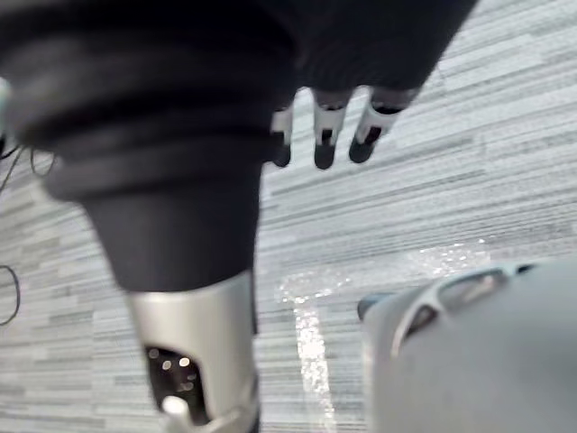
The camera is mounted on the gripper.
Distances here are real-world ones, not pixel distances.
<question>Calculate the distance from point (397, 299) to point (284, 341).</question>
<answer>33.3 cm</answer>
<question>depth of point (284, 341)</question>
<answer>52.8 cm</answer>
<question>Compared with point (397, 299), is point (565, 353) farther from the camera? Answer yes or no.</question>
<answer>no</answer>
<question>Given point (395, 89) and point (300, 308), return the one closer to the camera.</question>
<answer>point (395, 89)</answer>
<question>Estimate the true distance between point (300, 308) and point (320, 278).</question>
<answer>7.0 cm</answer>
